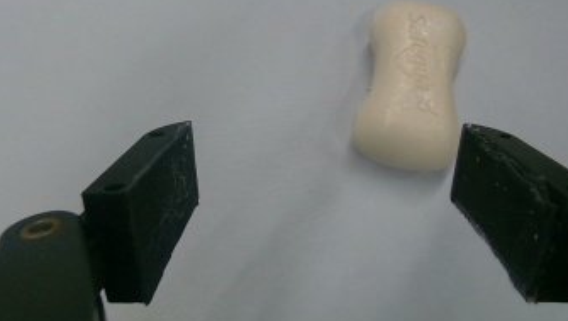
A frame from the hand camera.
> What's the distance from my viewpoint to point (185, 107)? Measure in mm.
200
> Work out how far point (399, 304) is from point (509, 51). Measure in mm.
161
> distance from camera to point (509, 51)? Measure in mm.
211
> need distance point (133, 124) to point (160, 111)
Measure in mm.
15
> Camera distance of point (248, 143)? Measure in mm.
193
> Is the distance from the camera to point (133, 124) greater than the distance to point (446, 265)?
Yes
